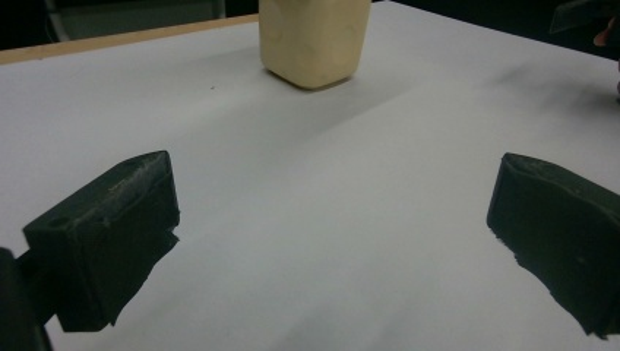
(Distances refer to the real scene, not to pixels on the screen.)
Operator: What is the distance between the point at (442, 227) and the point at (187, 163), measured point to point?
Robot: 16.4 centimeters.
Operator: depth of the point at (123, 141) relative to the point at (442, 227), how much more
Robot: 3.3 centimeters.
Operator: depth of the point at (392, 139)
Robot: 25.4 centimeters.
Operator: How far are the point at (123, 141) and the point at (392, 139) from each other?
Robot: 19.8 centimeters.
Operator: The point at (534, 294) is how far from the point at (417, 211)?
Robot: 7.0 centimeters.
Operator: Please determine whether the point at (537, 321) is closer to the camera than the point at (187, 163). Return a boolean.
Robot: True
